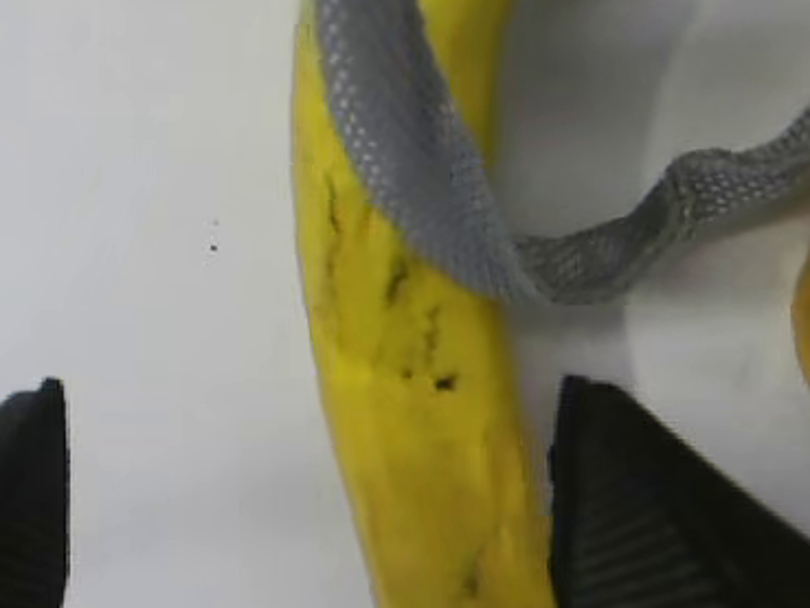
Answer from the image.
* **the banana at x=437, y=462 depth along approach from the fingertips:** 3 cm
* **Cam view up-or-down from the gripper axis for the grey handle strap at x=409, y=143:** up
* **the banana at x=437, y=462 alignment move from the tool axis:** right 2 cm; down 3 cm
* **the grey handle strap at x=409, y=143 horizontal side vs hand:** right
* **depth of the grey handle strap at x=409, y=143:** 13 cm
